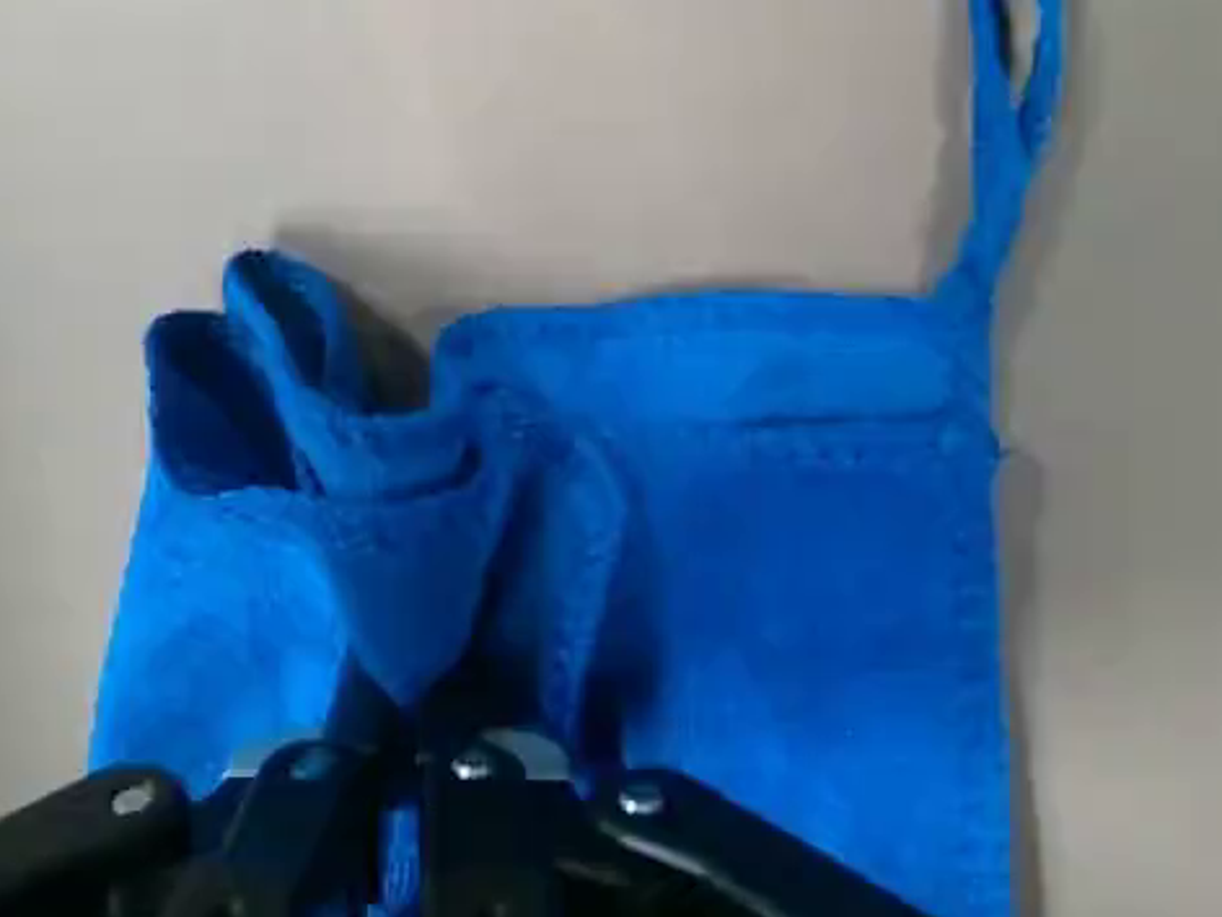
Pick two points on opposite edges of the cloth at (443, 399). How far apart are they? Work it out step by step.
Actual span ≈ 12.1 cm
Endpoints: (149, 383), (989, 431)
Span in the image = sqrt((989 - 149)^2 + (431 - 383)^2) = 841 px
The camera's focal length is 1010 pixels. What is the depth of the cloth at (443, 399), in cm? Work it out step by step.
Depth = focal length * actual span / span in the image = 1010 * 12.1 / 841 = 14.5 cm
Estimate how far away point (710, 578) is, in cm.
14.4
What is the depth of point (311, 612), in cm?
14.9
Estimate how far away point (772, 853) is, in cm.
9.3
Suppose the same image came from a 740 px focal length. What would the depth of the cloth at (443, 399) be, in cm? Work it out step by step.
Depth = focal length * actual span / span in the image = 740 * 12.1 / 841 = 10.6 cm
